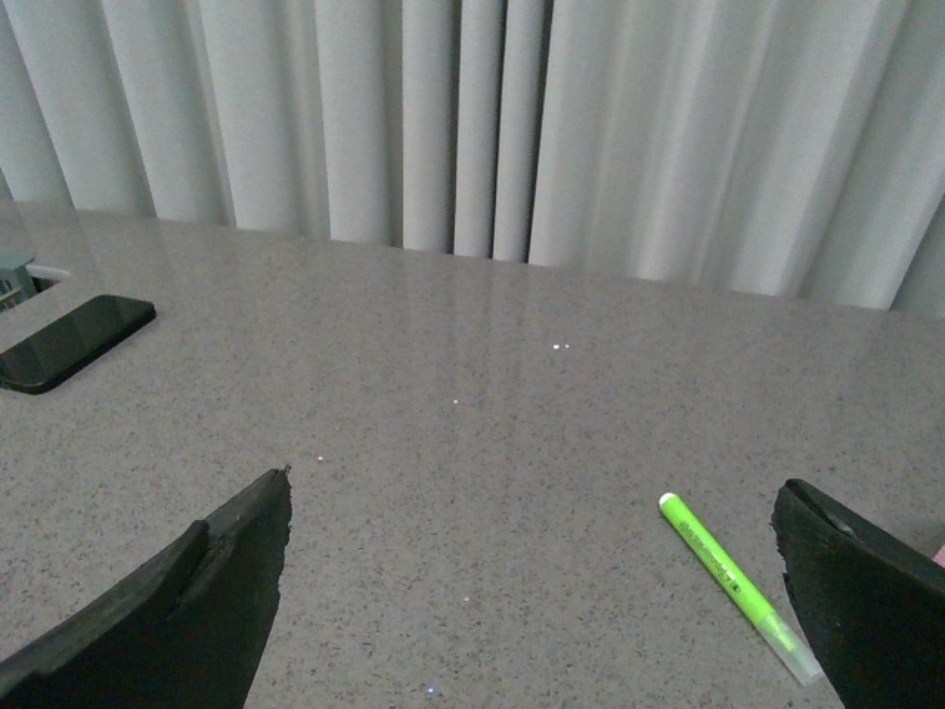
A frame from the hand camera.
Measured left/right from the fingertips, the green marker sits 15.9 cm right.
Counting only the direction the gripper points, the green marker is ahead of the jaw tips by 12.7 cm.
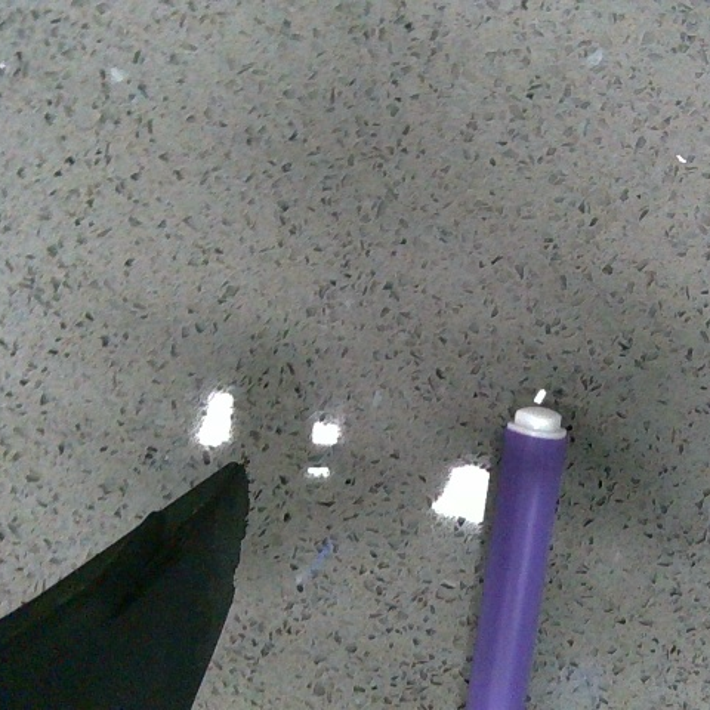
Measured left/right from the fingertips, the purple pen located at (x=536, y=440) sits 1.5 cm right.
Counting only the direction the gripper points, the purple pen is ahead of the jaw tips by 3.6 cm.
